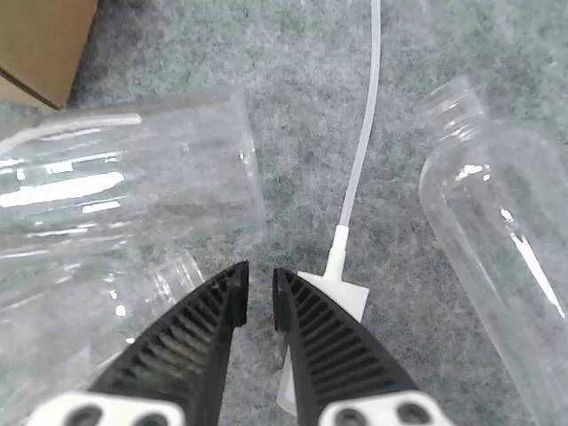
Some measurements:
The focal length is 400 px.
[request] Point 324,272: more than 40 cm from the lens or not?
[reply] no
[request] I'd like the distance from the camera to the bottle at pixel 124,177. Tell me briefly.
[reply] 14.3 cm, roughly.
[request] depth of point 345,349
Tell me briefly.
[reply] About 9.2 cm.
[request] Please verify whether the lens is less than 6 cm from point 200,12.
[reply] no
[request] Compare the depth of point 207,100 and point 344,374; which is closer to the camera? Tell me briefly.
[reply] Closer: point 344,374
